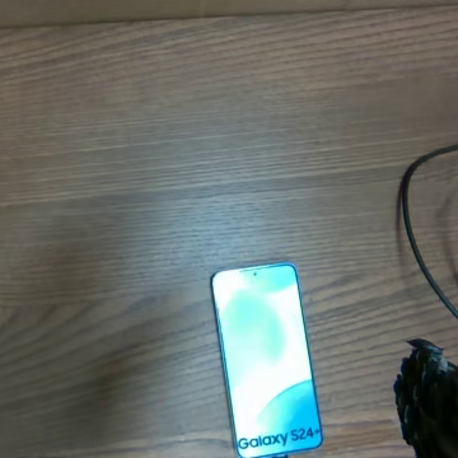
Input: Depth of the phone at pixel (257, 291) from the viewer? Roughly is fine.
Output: 357 mm.
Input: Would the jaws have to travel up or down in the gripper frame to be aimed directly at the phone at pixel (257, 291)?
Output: Down.
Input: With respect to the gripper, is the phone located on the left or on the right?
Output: Right.
